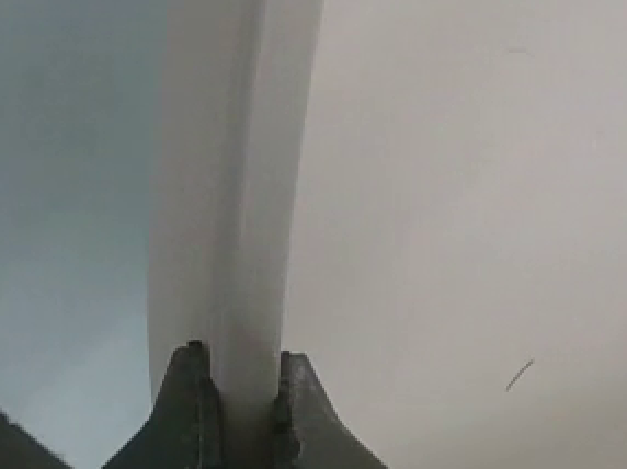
Given the point at (266, 347) and the point at (619, 112), return the one farther from the camera.
1) the point at (619, 112)
2) the point at (266, 347)
-> 1) the point at (619, 112)
In three-dimensional space, how far apart are the point at (621, 417) and the point at (152, 33)?
1) 6 cm
2) 21 cm
3) 12 cm
-> 2) 21 cm
How far into the scene is the point at (360, 382), counting from the camera?
1) 11 cm
2) 90 cm
3) 22 cm
4) 45 cm
-> 3) 22 cm
Hey, which is nearer the camera, the point at (494, 257) or the point at (621, 417)?
1) the point at (621, 417)
2) the point at (494, 257)
-> 2) the point at (494, 257)
What depth does the camera see the point at (529, 389) at?
1) 13 cm
2) 27 cm
3) 59 cm
-> 2) 27 cm
Let me know the depth of the point at (152, 33).
1) 18 cm
2) 29 cm
-> 2) 29 cm
